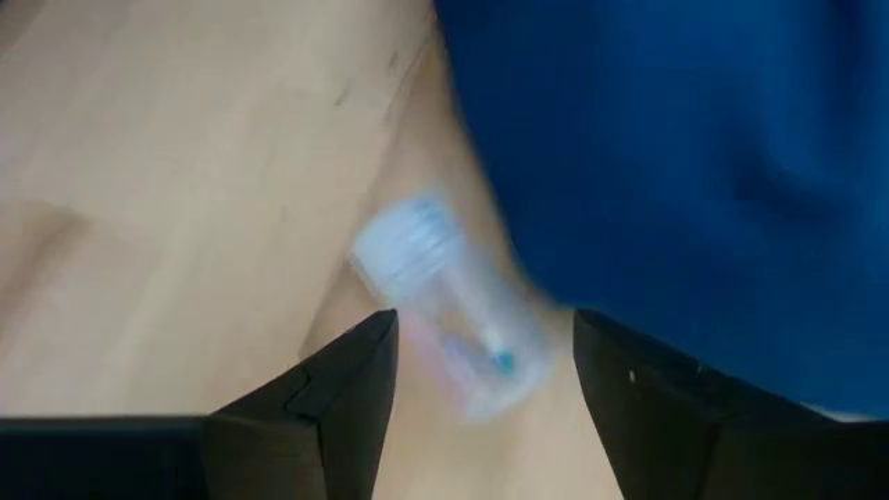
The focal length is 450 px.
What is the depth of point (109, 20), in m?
0.143
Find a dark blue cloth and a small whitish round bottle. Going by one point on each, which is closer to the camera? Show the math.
Dark blue cloth: pixel (677, 124), depth ≈ 10.1 cm
Small whitish round bottle: pixel (474, 331), depth ≈ 15.0 cm
Compare the depths: 10.1 < 15.0
Closer: dark blue cloth
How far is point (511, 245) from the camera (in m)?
0.149
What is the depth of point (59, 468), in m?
0.035
